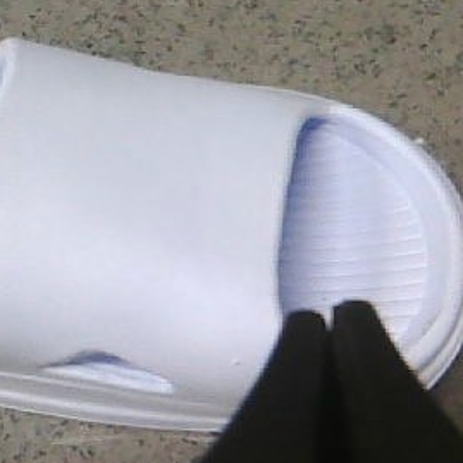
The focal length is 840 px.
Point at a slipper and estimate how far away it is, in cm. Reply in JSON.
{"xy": [47, 231], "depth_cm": 19.2}
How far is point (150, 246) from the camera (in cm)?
19.5
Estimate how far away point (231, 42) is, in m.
0.289
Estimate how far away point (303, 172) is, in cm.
23.5
